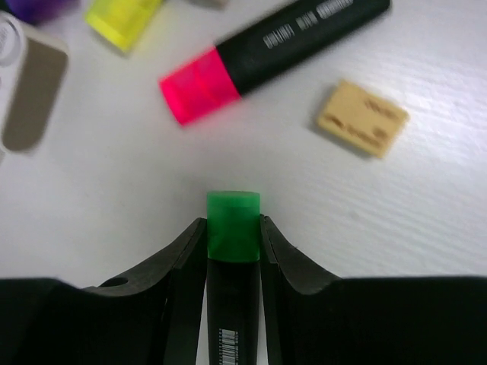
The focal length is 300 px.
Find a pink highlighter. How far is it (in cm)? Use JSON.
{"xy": [291, 34], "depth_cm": 12.6}
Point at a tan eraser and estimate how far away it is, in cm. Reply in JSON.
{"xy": [362, 118], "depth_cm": 12.6}
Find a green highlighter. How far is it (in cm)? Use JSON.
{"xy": [233, 211], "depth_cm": 13.5}
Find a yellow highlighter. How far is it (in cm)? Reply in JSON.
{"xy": [120, 20], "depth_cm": 13.9}
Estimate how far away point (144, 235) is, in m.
0.167
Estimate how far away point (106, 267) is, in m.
0.174
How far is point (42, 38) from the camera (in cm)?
14.7
